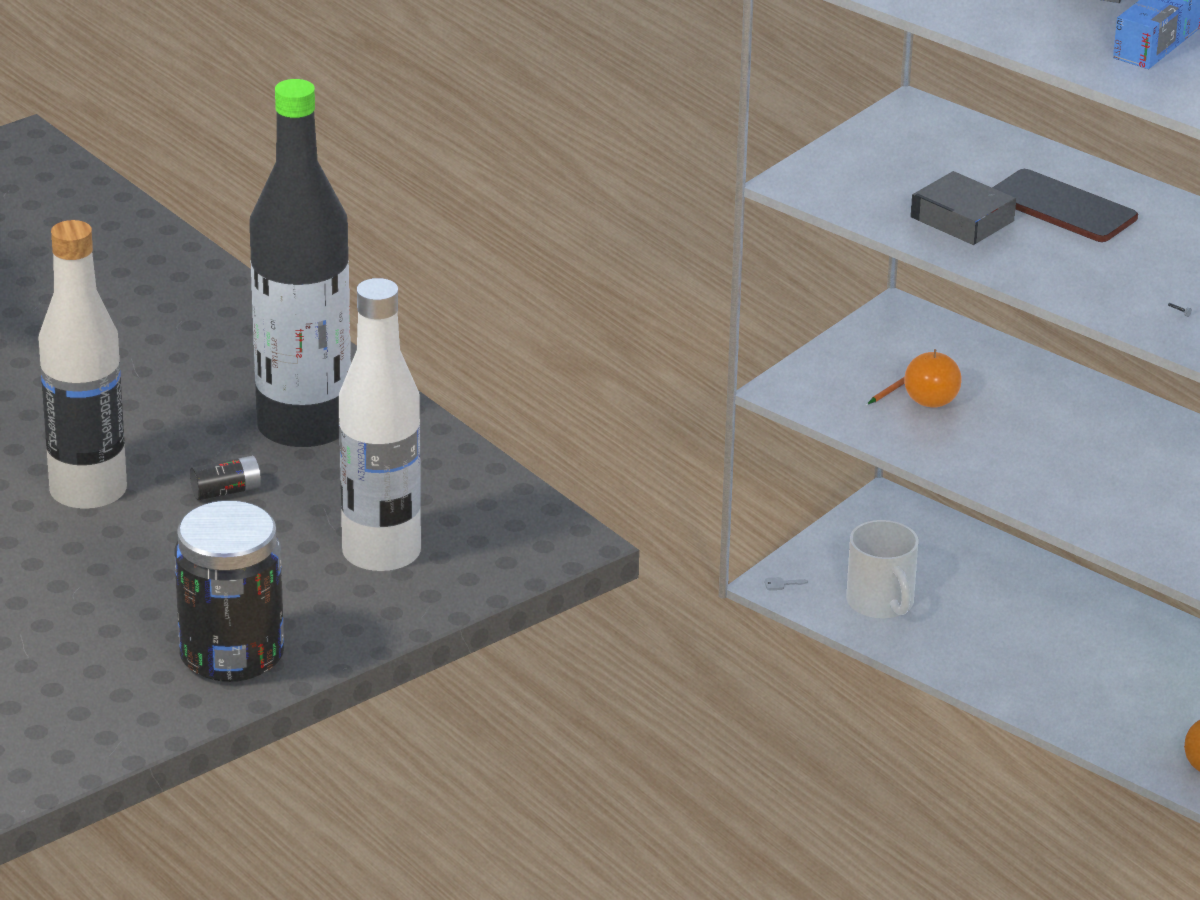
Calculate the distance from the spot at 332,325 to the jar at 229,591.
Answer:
0.33 m
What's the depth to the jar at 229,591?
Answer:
2.79 m
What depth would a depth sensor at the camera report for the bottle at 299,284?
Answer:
3.02 m
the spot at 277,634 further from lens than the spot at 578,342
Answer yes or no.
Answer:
no
